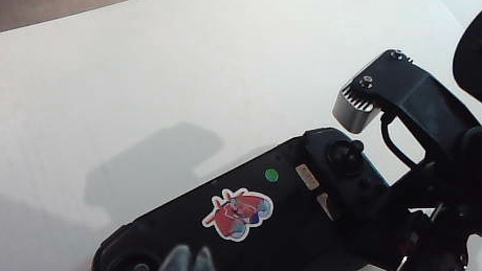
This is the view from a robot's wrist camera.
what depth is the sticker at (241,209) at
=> Roughly 317 millimetres.
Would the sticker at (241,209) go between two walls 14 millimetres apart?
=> No.
